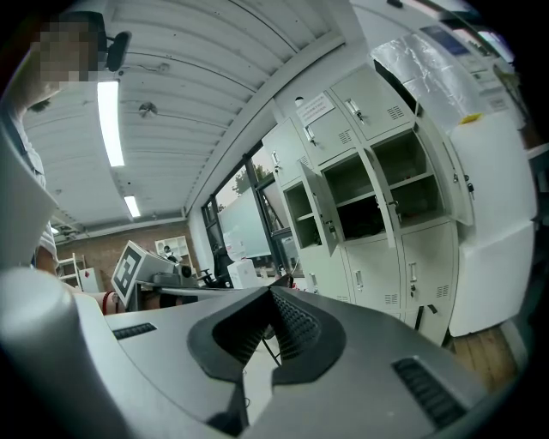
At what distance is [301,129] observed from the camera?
71.4 centimetres

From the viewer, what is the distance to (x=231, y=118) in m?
1.62

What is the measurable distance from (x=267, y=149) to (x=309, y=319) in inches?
42.18

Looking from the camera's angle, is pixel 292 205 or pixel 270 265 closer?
pixel 292 205

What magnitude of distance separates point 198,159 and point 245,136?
1.14 meters

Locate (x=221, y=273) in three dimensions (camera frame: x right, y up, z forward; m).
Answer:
(-0.962, -0.969, 2.283)

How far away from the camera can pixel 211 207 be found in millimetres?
3546

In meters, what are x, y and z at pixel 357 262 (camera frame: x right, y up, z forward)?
(0.466, -0.220, 0.625)

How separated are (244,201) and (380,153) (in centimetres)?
228.4

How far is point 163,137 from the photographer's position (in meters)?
1.38

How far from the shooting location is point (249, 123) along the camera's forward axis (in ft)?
5.24

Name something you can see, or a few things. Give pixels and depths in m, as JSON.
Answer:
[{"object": "open locker doors", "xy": [381, 201], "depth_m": 0.341}]

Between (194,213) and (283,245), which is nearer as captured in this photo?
(283,245)

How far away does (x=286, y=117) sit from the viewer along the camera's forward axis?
2.511 feet

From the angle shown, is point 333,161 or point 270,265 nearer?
point 333,161

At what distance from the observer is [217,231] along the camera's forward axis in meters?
3.45

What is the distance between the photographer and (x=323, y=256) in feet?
2.49

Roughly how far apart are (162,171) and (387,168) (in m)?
3.37
